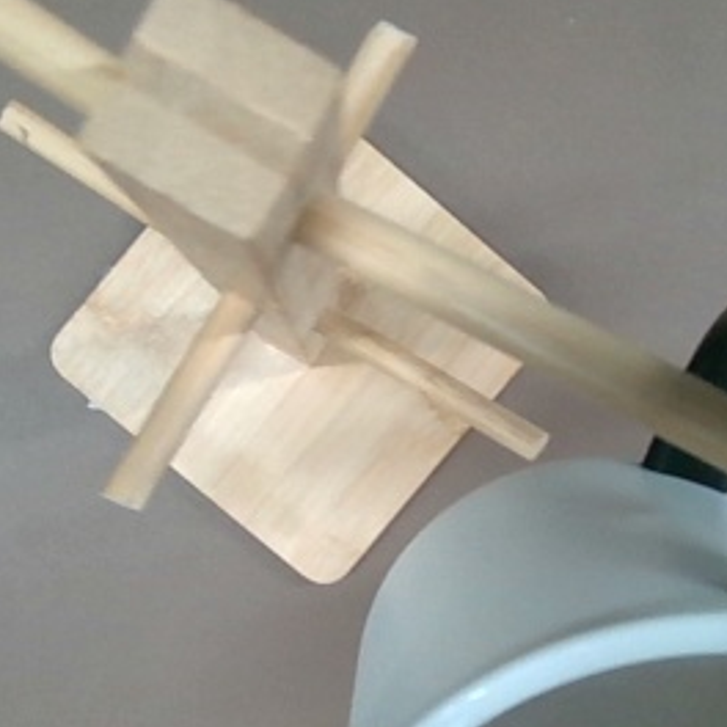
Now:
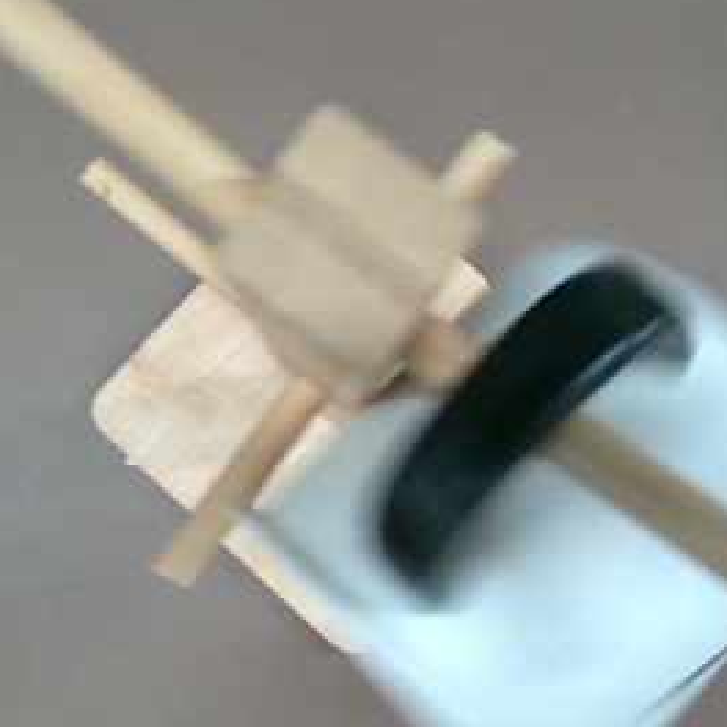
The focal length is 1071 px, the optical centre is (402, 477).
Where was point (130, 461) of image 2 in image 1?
[93, 404]
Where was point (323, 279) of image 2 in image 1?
[189, 150]
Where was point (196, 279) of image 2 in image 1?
[137, 219]
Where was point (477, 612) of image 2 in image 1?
moved
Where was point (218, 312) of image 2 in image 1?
[171, 249]
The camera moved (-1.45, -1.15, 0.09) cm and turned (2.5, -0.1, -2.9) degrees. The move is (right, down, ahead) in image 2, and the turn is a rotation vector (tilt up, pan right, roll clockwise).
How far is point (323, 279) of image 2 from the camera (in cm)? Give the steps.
Match in image 1: (189, 150)
Lens distortion: small
Corrected for the turn = (189, 150) rotated by (-2.5, 0.1, 2.9) degrees = (209, 190)
Parallax in x = 209 - 323 = -114 px
Pixels from centre = 209 - 402 = -193 px
Depth = (focal length * move right - pixels from centre * move ahead) / parallax = (1071 * (-1.45) - (-193) * 0.09) / (-114) = (-1552.95 - (-17.37)) / (-114) = -1535.58 / (-114) = 13.5 cm
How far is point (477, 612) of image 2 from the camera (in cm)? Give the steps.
Match in image 1: it moved, so can't triangulate
Estimated depth ≈ 17.4 cm
